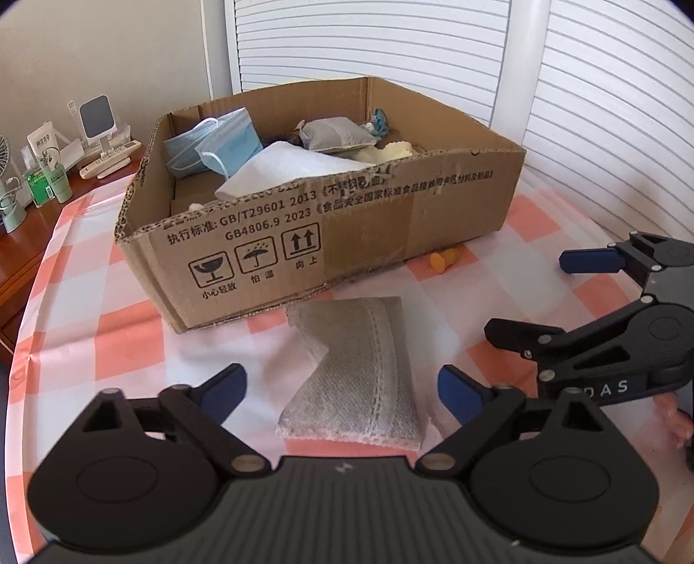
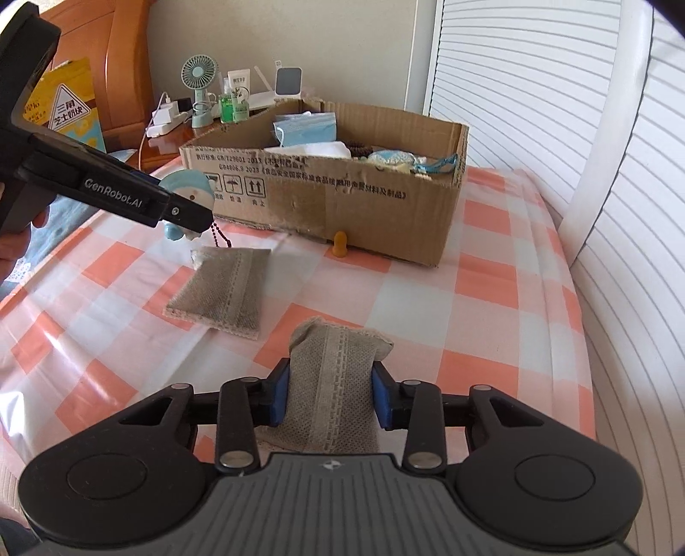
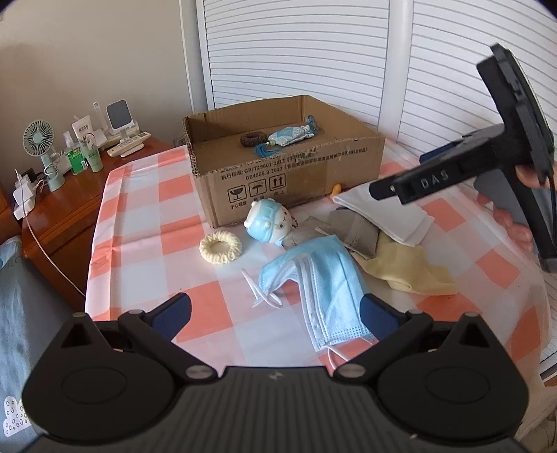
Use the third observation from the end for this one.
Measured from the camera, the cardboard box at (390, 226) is 18.2 centimeters away.
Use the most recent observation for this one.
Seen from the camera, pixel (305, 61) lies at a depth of 58.3 centimeters.
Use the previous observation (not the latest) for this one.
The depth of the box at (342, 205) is 24.1 centimeters.
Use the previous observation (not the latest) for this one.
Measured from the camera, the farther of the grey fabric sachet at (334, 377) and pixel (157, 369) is pixel (157, 369).
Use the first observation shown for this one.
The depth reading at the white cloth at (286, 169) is 23.0 centimeters.
